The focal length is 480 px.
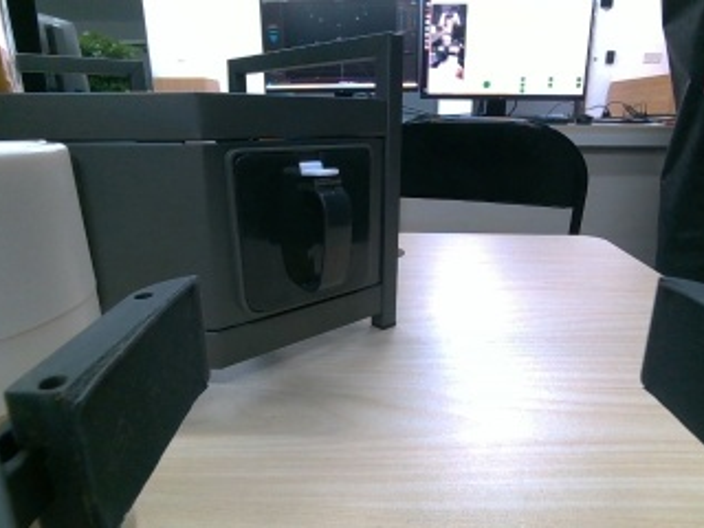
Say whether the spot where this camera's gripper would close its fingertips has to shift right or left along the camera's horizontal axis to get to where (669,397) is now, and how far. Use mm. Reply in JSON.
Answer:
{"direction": "right", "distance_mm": 46}

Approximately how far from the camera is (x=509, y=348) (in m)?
0.27

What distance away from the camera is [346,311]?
256 mm

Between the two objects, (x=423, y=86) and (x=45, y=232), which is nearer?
(x=45, y=232)

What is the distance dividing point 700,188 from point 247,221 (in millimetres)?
1366

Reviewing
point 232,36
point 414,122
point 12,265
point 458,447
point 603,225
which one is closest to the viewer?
point 12,265

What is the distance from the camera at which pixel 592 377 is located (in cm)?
23.5

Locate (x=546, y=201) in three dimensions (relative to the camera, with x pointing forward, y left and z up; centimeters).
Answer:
(92.4, -38.5, 12.4)

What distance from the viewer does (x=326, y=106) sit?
224 mm

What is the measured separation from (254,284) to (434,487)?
0.11 metres

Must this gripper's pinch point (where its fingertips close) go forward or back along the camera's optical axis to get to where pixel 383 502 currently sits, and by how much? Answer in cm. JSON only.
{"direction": "forward", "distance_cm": 4.6}

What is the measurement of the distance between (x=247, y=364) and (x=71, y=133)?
0.13 m

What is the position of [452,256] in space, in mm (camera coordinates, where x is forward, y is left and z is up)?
(459, -97, 8)

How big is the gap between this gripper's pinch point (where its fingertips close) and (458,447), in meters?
0.10

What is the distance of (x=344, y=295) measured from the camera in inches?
10.02

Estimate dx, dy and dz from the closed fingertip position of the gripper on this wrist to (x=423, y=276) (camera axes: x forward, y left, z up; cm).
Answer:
(28.8, -4.5, -0.4)

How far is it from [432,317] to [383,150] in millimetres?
118

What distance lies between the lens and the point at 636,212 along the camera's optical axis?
152.5 cm

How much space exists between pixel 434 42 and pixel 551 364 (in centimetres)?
174.7

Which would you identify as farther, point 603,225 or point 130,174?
point 603,225

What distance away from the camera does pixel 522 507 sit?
0.504 feet

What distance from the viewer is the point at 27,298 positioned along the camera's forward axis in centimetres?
15.0

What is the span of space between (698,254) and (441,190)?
0.76 metres

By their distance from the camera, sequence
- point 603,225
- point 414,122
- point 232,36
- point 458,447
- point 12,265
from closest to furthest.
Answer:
point 12,265
point 458,447
point 414,122
point 603,225
point 232,36

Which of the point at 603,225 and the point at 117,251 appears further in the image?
the point at 603,225

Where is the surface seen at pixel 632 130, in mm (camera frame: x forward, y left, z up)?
(1458, -887, 422)

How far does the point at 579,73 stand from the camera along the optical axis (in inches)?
65.55
